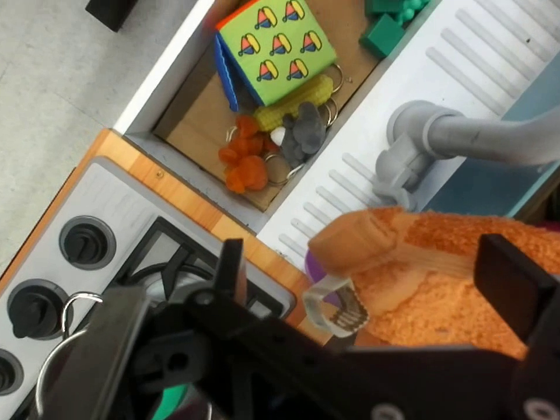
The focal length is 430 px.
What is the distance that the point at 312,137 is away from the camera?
392 millimetres

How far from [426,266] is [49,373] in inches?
11.87

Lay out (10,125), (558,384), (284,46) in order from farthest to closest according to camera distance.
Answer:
1. (10,125)
2. (284,46)
3. (558,384)

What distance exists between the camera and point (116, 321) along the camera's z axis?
10.5 cm

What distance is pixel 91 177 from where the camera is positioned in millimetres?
358

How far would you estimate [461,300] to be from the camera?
0.629 feet

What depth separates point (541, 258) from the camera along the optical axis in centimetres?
18.5

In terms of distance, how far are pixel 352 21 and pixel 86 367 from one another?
0.412m

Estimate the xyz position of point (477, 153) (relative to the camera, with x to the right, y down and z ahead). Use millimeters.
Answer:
(100, -29, 214)

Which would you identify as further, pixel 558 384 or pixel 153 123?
pixel 153 123

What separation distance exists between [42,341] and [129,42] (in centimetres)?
69.1

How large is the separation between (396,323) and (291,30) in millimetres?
259

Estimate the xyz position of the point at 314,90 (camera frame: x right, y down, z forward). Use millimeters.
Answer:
(33, -113, 403)

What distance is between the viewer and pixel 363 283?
0.647 feet

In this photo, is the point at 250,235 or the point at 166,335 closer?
the point at 166,335

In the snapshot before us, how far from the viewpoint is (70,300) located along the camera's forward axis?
1.235 feet

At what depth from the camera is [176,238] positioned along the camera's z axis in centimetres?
34.8

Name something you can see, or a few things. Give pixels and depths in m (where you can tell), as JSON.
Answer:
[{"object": "white ridged ledge", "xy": [365, 128], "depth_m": 0.349}, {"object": "yellow corn toy", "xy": [296, 104], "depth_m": 0.405}, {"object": "orange towel", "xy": [436, 312], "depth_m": 0.195}, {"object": "pale tag", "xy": [354, 312]}, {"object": "patterned cube", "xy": [280, 52], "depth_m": 0.356}, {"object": "grey plush", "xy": [305, 130], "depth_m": 0.398}]
